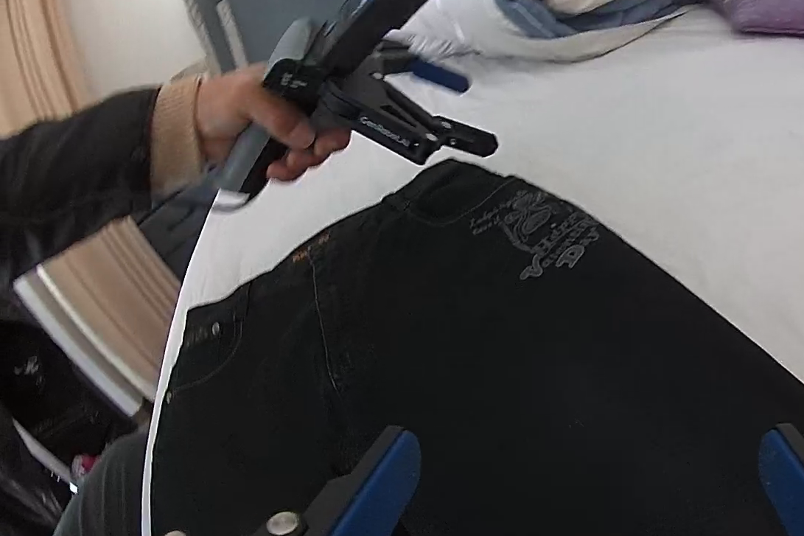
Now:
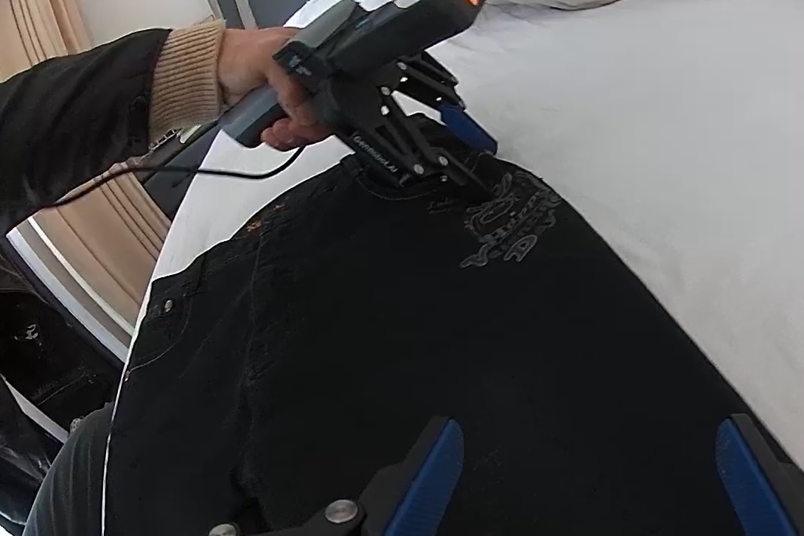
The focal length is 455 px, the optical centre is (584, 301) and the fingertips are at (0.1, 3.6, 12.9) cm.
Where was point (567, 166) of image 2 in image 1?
[589, 197]
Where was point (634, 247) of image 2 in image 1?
[661, 255]
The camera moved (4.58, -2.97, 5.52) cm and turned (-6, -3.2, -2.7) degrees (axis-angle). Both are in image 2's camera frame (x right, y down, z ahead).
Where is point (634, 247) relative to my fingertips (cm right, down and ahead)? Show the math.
In image 1: (661, 255)
Lens distortion: small
Corrected for the turn = (661, 255) rotated by (6, 3.2, 2.7) degrees = (692, 210)
Shift in x = 692 − 634 = 58 px
Pixels from centre = 692 − 584 = 108 px
Depth = (focal length × move right − pixels from centre × move ahead) / shift = (455 × 4.58 − 108 × 5.52) / 58 = (2083.9 − 596.16) / 58 = 1487.74 / 58 = 25.7 cm
Right of the camera = (x − centre x) × depth / focal length = (634 − 584) × 25.7 / 455 = 2.8 cm
Down from the camera = (y − centre y) × depth / focal length = (247 − 301) × 25.7 / 455 = -3.1 cm
From the fingertips = (right, down, depth) − fingertips = (2.8, -3.1, 25.7) − (0.1, 3.6, 12.9) = (2.7, -6.7, 12.8) cm
Between the fingers? no
